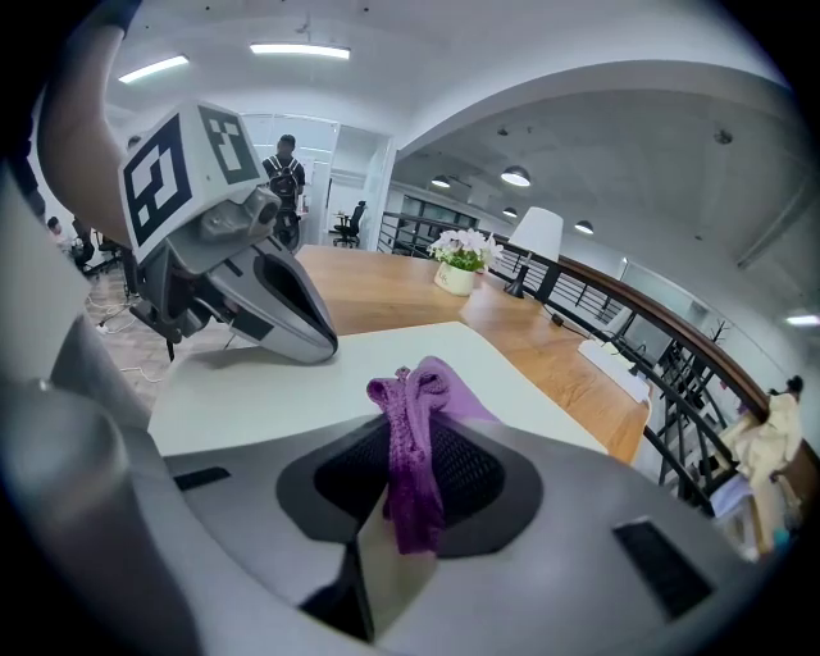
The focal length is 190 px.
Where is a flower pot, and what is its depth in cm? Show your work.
Location: (451, 278)
Endpoints: (436, 274), (473, 286)
Span in pixels = sqrt((473 - 436)^2 + (286 - 274)^2) = 39 px
Physical span ≈ 12.2 cm
Distance = focal length * physical span / span in pixels = 190 * 12.2 / 39 = 59.4 cm
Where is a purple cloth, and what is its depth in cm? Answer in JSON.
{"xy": [426, 390], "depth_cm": 11.0}
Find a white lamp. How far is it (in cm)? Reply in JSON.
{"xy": [540, 231], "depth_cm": 62.3}
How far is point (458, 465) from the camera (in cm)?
7.6
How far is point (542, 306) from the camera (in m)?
0.74
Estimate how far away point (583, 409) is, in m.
0.25
